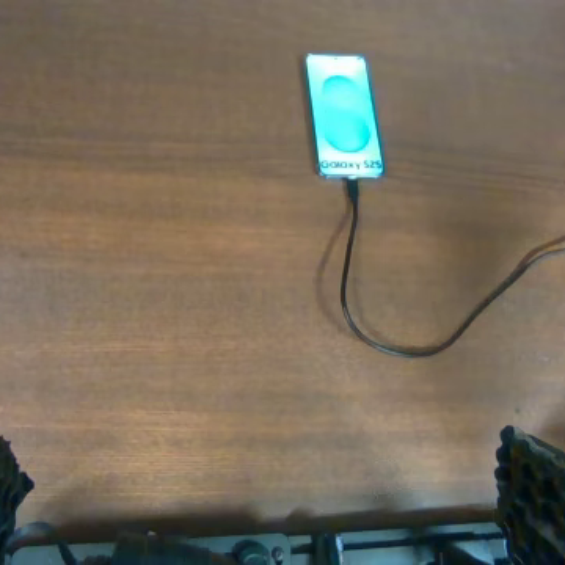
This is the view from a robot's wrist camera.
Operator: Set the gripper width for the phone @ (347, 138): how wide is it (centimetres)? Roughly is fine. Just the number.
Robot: 7
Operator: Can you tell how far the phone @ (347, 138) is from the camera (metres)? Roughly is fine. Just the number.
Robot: 0.53
